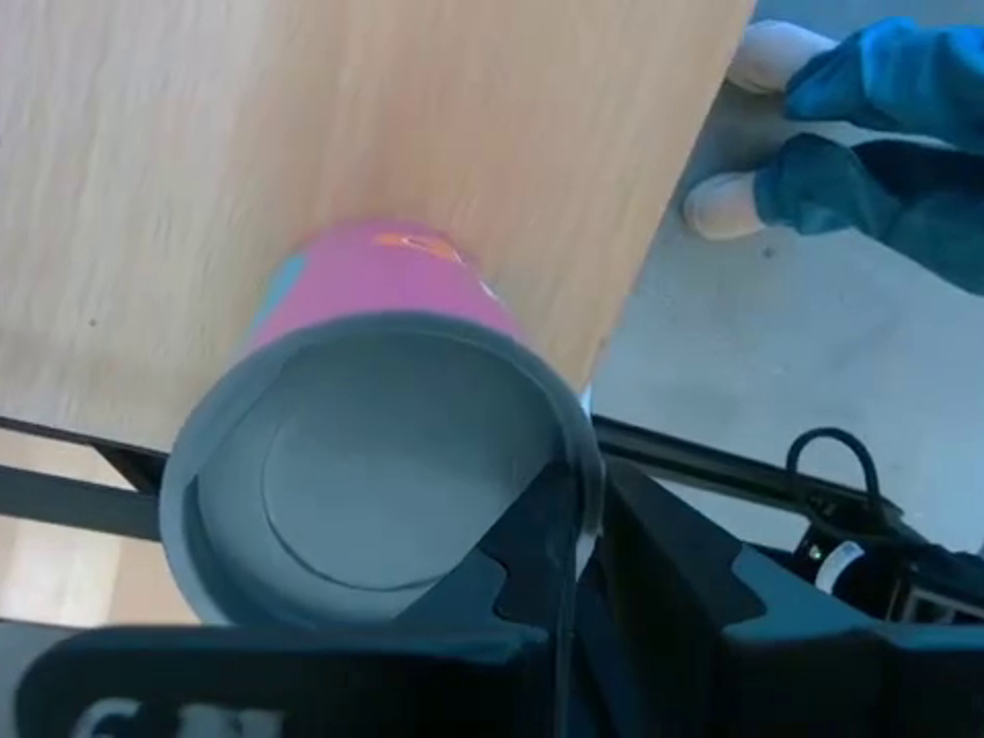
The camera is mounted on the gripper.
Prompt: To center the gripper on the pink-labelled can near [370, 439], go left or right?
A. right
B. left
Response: B

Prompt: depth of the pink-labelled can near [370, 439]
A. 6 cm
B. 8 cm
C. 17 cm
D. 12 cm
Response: D

